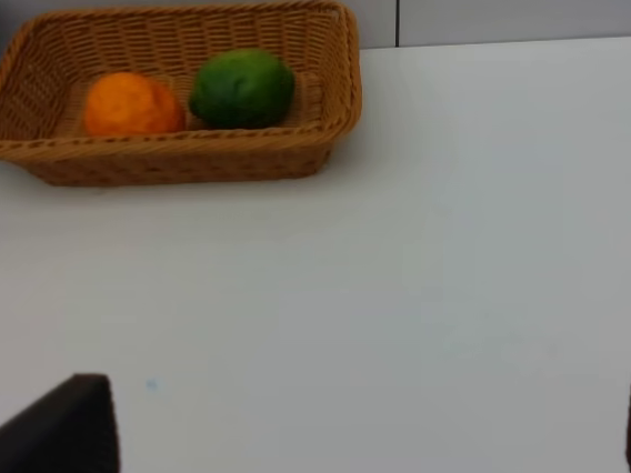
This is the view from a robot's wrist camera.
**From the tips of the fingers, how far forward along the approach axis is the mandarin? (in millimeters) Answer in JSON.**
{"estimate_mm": 408}

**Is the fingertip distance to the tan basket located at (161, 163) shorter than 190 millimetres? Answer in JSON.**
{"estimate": false}

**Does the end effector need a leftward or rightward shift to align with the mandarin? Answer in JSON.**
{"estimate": "left"}

